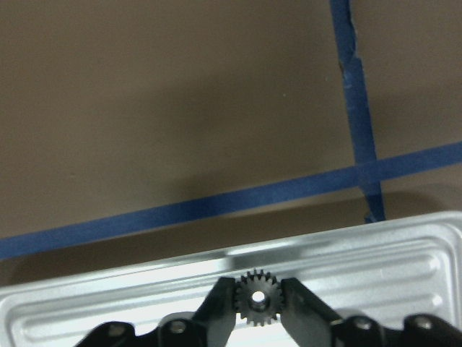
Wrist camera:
Could you tell me whether the bearing gear seen at <258, 293> would fit into a gap 8.7 millimeters wide? Write 1 for yes and 0 for no.
Answer:
0
The bearing gear seen at <258, 293> is how far from the camera? Answer in a sentence.
Answer:
The bearing gear seen at <258, 293> has a depth from the camera of 145 millimeters.
